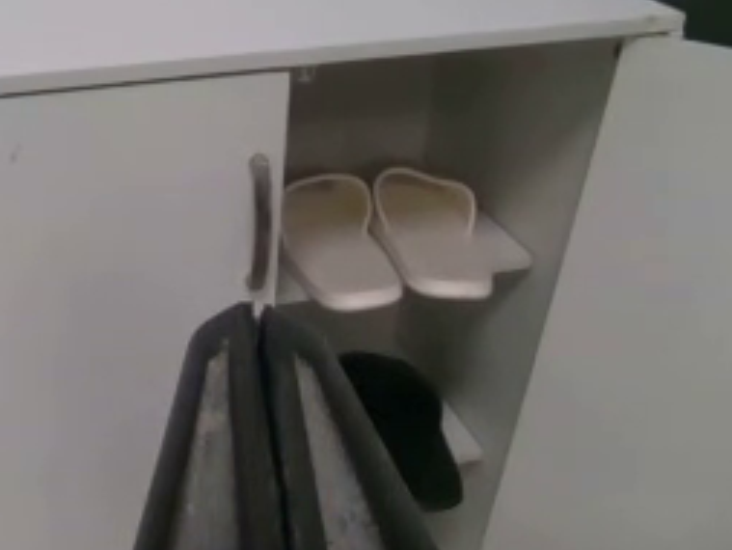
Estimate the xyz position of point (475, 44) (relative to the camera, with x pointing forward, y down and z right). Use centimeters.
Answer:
(57.3, -12.9, 5.7)

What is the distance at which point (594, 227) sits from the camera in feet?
2.30

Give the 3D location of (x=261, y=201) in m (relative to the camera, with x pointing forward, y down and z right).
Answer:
(0.561, -0.043, -0.063)

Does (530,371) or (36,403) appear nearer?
(36,403)

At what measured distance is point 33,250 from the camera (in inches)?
20.09

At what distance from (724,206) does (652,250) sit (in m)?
0.05

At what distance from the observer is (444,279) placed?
70.7 centimetres

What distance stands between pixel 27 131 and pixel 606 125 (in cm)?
38.0

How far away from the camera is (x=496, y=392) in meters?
0.86

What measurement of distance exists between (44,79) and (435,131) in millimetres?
514

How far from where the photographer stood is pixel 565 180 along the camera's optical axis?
72.9 centimetres

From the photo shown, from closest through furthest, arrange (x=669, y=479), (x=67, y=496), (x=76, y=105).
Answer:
(x=76, y=105)
(x=67, y=496)
(x=669, y=479)

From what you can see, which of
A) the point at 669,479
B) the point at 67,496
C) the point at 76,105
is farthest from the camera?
the point at 669,479

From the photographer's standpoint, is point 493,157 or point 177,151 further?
point 493,157

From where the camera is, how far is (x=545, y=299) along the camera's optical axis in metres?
0.78

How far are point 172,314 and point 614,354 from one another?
1.115 ft

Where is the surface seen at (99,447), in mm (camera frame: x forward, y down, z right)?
(607, 114, -178)

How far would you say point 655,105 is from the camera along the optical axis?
65.2 cm

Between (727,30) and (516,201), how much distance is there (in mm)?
192

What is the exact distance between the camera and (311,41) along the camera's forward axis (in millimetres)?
534

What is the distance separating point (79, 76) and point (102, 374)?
0.19 m

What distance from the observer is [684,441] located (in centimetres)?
73.8

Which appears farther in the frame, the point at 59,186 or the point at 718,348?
the point at 718,348
